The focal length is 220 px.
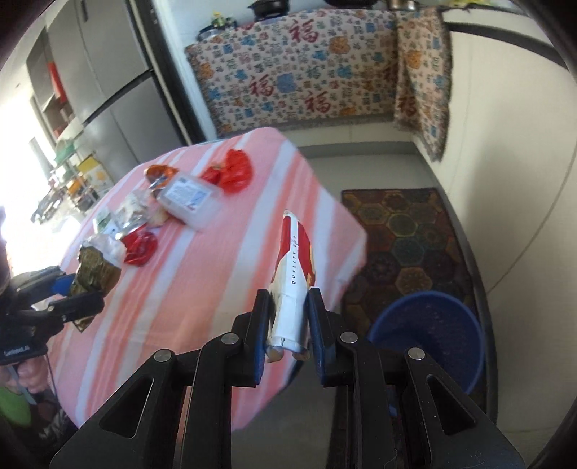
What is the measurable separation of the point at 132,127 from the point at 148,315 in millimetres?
1278

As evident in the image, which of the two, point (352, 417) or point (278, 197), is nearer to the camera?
point (352, 417)

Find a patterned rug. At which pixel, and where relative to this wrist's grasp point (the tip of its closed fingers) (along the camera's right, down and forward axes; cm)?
(404, 234), offset (43.4, -5.4, 60.8)

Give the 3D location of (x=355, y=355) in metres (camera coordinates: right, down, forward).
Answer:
(0.024, 0.040, 0.066)

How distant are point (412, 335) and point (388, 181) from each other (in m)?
0.707

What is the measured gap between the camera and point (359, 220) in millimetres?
826

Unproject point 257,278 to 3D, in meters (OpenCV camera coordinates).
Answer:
(-0.028, 0.039, 0.212)

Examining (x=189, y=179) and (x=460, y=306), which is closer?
(x=189, y=179)

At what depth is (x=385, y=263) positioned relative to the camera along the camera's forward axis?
0.685 metres

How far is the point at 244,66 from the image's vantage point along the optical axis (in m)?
0.739

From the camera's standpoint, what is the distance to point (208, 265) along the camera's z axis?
23.6 centimetres

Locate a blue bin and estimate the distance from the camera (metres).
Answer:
[429,336], 0.424 metres

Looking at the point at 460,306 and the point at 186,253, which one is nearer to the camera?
the point at 186,253

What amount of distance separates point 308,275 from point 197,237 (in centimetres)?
19.6

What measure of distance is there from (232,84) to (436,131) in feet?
2.890

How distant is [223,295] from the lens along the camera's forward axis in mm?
208

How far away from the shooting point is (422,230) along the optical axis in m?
0.728

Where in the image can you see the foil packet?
(95,270)

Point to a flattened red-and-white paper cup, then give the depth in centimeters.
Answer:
(294,275), 11.5 centimeters

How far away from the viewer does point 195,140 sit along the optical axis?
1.003 meters

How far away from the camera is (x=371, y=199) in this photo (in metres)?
0.876
